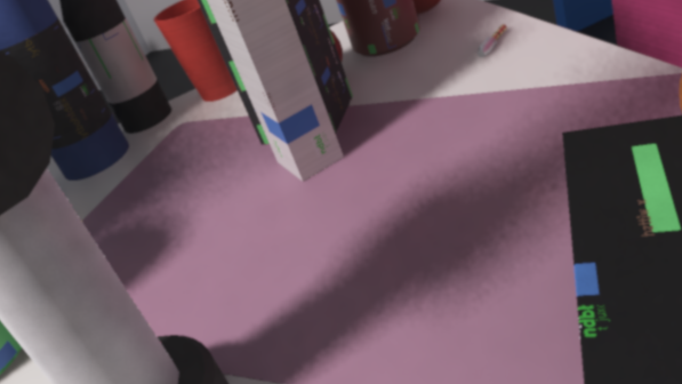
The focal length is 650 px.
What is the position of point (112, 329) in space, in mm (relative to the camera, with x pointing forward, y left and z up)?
(282, 101, -61)

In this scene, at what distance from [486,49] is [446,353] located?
1.098 feet

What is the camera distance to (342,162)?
1.690 feet

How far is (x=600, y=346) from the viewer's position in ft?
0.745

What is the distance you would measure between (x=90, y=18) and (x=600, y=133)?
0.515 meters

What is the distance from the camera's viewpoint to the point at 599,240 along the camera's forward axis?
267mm

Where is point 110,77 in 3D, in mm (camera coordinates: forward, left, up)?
(673, 246, 122)

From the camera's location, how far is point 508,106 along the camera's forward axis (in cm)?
50.4

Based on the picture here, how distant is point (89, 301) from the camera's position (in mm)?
271

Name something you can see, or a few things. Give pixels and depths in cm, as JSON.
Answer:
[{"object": "bottle", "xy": [102, 34], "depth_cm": 64.9}, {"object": "box", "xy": [266, 49], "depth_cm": 45.4}, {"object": "plug", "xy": [490, 41], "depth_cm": 58.9}]

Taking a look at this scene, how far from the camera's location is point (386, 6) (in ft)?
2.076

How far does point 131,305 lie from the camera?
29.8 cm

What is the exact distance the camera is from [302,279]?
0.413 metres
